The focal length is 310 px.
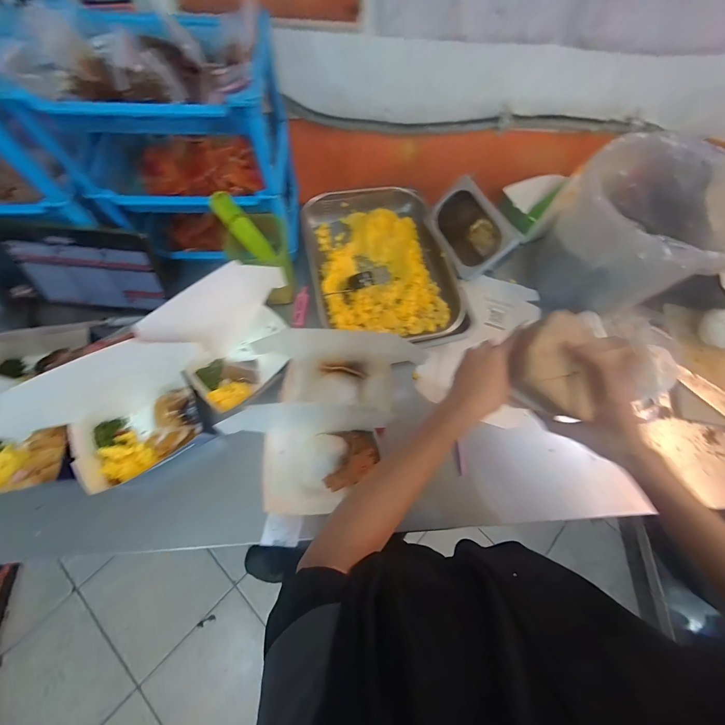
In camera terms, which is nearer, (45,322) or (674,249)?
(674,249)

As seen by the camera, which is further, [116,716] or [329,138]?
[116,716]

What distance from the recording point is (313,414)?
0.53 m

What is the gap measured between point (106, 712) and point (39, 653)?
0.30 m

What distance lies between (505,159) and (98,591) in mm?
1830

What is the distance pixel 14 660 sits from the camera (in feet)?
3.38

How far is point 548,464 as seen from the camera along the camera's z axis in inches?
22.25

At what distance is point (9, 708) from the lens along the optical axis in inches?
40.04

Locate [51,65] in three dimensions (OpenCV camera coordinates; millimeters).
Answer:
(-394, -377, 393)

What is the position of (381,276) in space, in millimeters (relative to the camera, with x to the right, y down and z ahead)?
(43, -190, 682)

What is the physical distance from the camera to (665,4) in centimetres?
51.7

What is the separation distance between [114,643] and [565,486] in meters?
1.53

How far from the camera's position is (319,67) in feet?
1.76

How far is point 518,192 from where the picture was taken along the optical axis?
653 mm

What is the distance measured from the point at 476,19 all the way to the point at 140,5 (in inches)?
20.03

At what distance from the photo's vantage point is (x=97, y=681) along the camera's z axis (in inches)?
41.14

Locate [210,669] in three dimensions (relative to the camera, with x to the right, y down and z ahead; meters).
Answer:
(-0.534, 1.076, 1.086)

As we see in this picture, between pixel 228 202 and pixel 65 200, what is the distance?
0.24m

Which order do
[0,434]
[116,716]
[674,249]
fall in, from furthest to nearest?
[116,716] > [0,434] > [674,249]

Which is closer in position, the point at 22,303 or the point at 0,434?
the point at 0,434

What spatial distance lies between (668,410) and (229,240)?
851mm

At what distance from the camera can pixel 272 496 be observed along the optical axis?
0.48 m

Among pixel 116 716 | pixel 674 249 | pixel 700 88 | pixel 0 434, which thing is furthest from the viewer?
pixel 116 716
